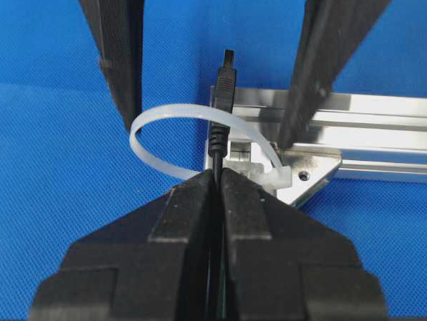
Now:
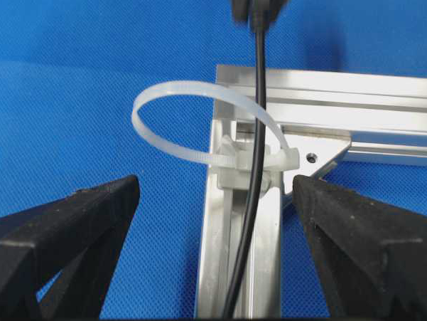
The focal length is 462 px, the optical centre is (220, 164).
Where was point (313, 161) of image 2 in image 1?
[305, 178]
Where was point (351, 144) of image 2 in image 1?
[342, 161]
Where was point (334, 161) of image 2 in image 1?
[325, 178]
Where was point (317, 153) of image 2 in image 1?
[309, 171]
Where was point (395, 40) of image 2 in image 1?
[382, 61]
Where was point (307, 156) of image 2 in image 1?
[300, 174]
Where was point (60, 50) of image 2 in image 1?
[55, 73]
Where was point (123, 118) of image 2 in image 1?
[118, 139]
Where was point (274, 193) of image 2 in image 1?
hidden
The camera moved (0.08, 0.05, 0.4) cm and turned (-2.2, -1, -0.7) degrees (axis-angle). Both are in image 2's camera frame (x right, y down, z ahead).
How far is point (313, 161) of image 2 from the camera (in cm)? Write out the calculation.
Match in image 1: (305, 178)
Lens distortion: small
Without the rotation = (305, 178) rotated by (2.2, 1, 0.7) degrees = (313, 161)
Shift in x = 313 - 313 = 0 px, too small to triangulate
Depth by eye ≈ 18.2 cm
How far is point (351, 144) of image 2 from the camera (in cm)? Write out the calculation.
Match in image 1: (342, 161)
Lens distortion: small
Without the rotation = (342, 161) rotated by (2.2, 1, 0.7) degrees = (351, 145)
Shift in y = 145 - 144 = 1 px, too small to triangulate
Depth by eye ≈ 18.3 cm
